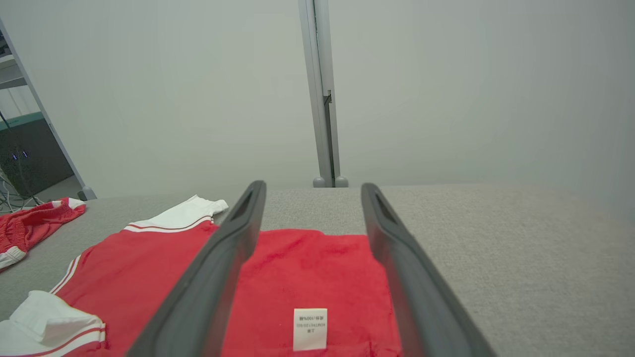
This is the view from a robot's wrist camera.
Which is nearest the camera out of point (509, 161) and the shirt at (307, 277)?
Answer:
The shirt at (307, 277)
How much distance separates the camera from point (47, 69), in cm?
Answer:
74.3 cm
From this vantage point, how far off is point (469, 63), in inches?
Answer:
21.7 in
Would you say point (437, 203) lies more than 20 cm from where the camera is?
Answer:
Yes
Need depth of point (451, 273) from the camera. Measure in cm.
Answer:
24.5 cm
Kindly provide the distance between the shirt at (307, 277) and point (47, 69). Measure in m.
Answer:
1.101 m
